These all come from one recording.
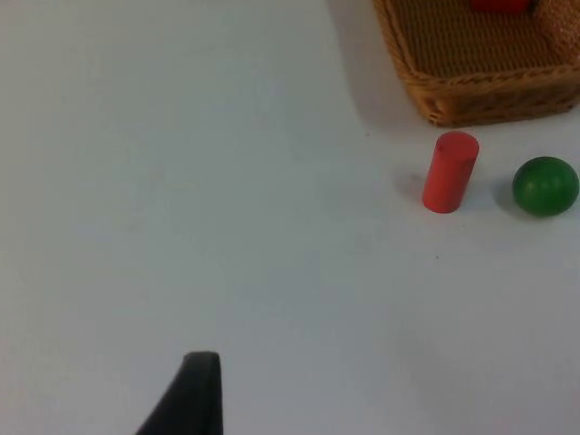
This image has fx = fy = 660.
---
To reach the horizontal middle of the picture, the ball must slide left.
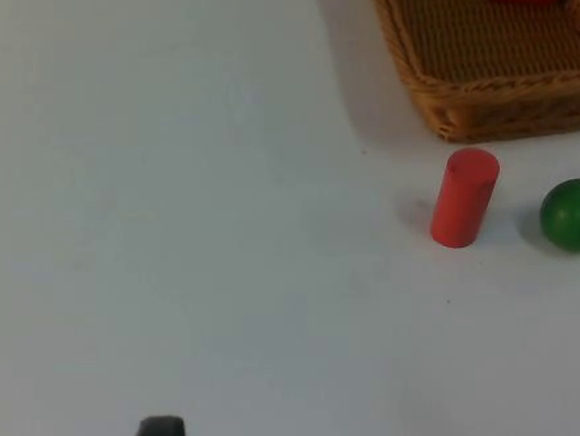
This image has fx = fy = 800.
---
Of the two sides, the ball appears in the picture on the right.
